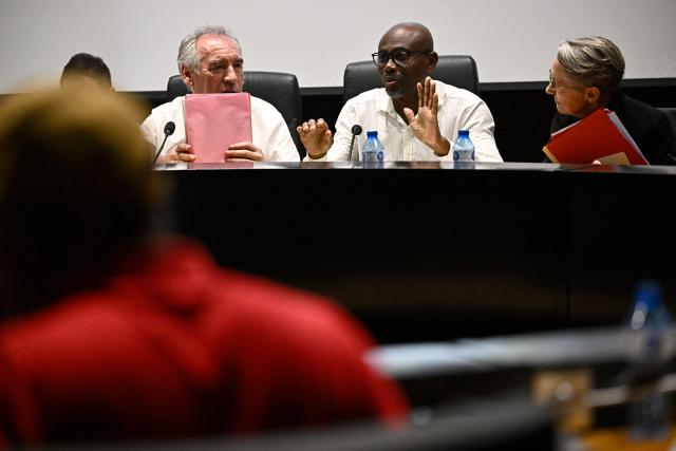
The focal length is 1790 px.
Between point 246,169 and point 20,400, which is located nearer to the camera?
point 20,400

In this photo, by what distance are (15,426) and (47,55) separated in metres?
7.58

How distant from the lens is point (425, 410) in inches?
57.9

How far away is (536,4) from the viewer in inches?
326

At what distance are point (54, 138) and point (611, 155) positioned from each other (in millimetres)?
3520

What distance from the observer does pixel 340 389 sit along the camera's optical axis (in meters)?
1.48

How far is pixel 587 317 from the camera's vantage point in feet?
14.2

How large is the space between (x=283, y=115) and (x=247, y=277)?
2.35 metres

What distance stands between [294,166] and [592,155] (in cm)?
81

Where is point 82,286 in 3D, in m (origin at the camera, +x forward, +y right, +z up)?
(1.49, -0.21, -0.05)

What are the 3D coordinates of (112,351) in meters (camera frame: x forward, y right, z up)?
(1.42, -0.18, -0.10)

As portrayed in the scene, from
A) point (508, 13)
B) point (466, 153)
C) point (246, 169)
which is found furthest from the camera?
point (508, 13)

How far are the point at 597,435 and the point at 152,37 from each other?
731 cm

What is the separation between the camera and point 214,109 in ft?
19.6

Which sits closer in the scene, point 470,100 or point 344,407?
point 344,407

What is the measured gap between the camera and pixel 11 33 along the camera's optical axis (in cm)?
888

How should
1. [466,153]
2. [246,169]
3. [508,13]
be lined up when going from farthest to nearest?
[508,13]
[466,153]
[246,169]

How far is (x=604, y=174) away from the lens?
13.7 feet

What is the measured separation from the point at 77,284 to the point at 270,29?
7.17 metres

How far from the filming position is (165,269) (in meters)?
1.49

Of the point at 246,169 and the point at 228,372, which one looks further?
the point at 246,169

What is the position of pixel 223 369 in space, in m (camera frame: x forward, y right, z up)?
(1.44, -0.09, -0.12)

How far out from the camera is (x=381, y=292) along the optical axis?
4606mm
